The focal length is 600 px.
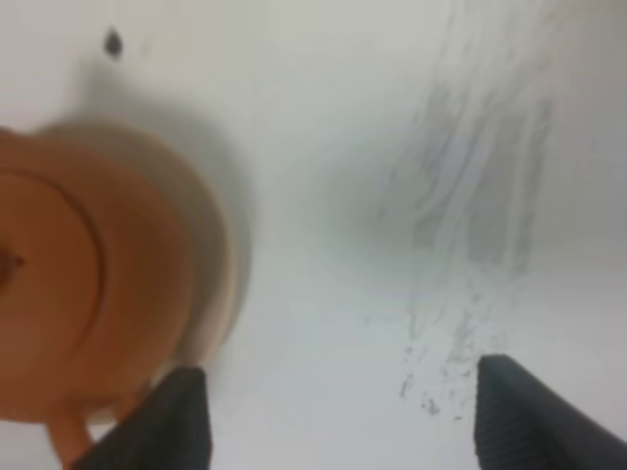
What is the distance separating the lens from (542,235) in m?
0.219

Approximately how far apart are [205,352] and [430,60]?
0.136m

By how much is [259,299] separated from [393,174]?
6.8cm

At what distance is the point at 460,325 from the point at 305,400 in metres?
0.064

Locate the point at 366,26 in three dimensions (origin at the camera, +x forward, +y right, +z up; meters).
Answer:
(0.221, 0.019, 0.077)

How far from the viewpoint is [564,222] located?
0.718 ft

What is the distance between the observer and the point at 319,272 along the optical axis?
222 millimetres

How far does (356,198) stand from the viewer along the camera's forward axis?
0.221m

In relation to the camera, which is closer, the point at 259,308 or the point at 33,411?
the point at 33,411

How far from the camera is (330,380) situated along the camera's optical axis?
221 millimetres

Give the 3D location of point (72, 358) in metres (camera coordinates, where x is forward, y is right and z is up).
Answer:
(0.158, -0.064, -0.032)

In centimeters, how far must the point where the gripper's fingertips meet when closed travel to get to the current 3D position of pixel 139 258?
8.0

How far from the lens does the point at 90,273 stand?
6.29 inches

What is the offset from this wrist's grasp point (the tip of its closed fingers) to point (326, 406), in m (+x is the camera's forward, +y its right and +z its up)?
(0.101, 0.002, -0.033)

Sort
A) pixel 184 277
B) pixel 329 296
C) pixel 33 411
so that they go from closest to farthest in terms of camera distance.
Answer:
pixel 33 411 → pixel 184 277 → pixel 329 296

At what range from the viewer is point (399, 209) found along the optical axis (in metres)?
0.221

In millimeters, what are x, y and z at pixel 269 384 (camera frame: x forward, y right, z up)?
(222, -17, -55)

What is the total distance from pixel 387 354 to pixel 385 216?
51 millimetres

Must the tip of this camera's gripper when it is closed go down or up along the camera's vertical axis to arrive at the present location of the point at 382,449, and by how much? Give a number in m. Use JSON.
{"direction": "down", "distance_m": 0.048}

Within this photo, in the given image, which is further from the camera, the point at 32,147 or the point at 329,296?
the point at 329,296

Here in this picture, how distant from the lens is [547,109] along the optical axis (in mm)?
219

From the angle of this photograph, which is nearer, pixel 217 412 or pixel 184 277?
pixel 184 277

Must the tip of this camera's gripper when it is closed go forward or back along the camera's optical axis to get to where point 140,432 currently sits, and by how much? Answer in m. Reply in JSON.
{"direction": "back", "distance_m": 0.030}

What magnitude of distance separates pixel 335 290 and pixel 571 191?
0.093m

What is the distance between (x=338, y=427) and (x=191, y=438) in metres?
0.124

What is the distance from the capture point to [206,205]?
22.2 centimetres

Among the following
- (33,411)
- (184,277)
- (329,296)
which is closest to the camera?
(33,411)
